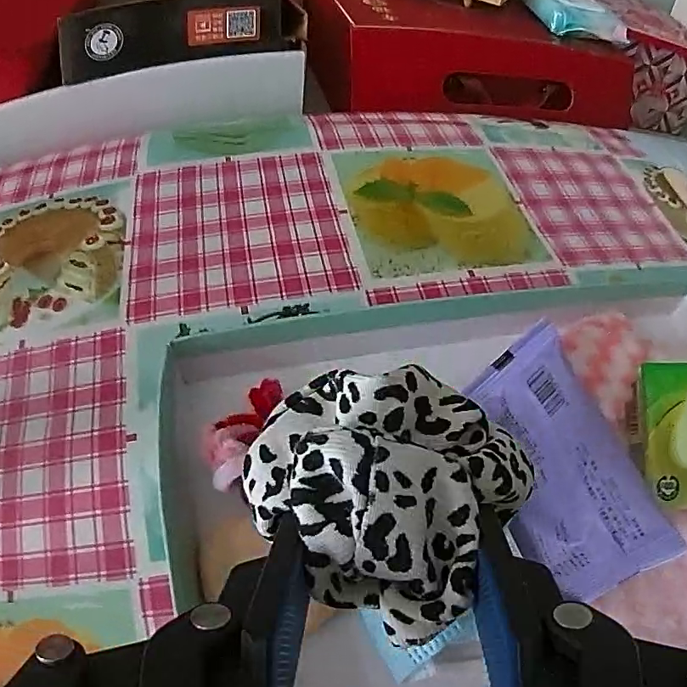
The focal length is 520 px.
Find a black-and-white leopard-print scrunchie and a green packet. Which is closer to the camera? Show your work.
Black-and-white leopard-print scrunchie: pixel (384, 467), depth ≈ 10.4 cm
Green packet: pixel (662, 386), depth ≈ 20.1 cm
Comparison: 10.4 < 20.1
Closer: black-and-white leopard-print scrunchie
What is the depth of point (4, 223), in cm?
26.2
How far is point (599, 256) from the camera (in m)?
0.310
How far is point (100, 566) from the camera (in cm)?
18.0
